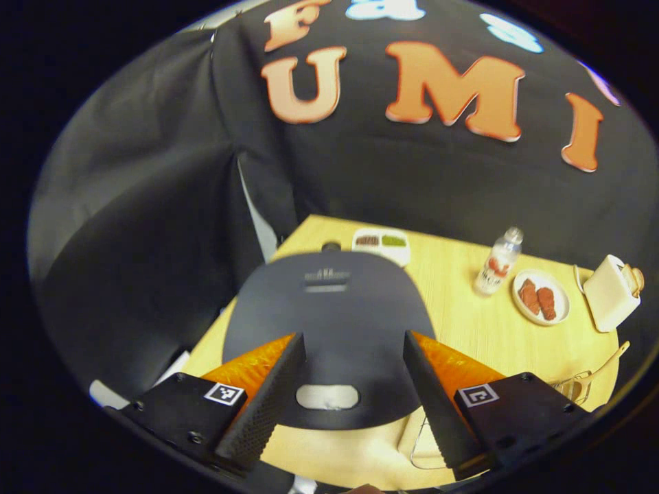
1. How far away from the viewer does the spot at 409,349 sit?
About 12.5cm.
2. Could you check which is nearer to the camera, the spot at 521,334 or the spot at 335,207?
Going with the spot at 521,334.
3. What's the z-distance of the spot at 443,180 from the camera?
Around 54.0cm.
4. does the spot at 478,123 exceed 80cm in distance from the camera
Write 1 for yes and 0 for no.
0
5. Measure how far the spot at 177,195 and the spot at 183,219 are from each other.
About 11.1cm.
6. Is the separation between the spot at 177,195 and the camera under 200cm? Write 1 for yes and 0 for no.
1
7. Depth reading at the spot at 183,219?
About 71.6cm.
